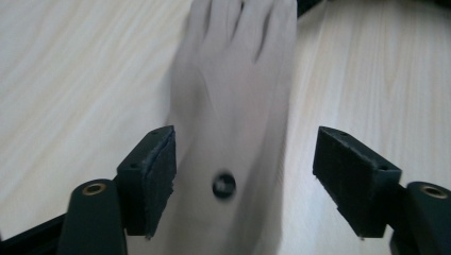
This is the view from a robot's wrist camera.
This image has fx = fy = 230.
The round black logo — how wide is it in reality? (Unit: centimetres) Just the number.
1.4

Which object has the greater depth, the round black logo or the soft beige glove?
soft beige glove

